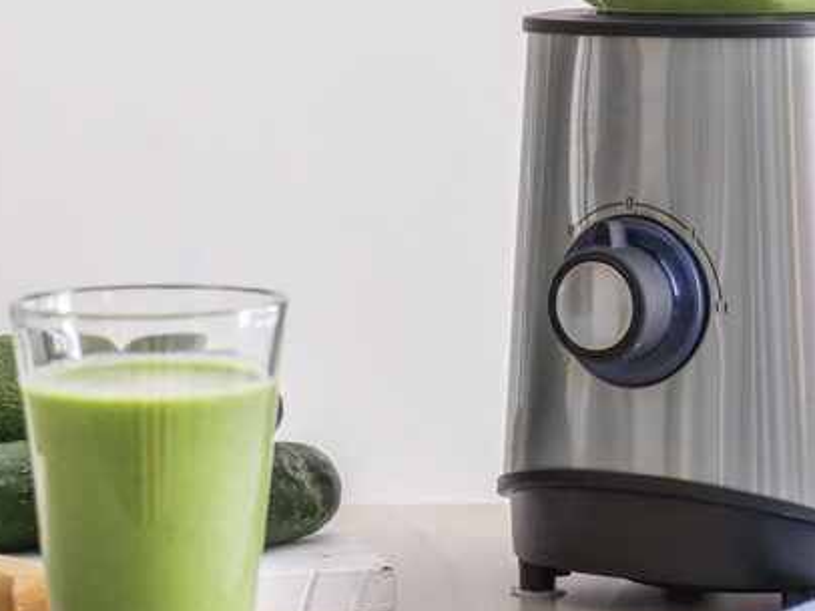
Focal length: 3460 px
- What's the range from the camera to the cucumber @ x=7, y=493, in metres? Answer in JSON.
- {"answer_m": 1.168}
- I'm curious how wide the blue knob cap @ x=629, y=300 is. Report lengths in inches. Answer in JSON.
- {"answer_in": 2.2}
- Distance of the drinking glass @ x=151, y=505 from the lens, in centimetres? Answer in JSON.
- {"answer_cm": 99.2}
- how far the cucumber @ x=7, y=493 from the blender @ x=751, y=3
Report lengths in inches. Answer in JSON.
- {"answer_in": 11.8}
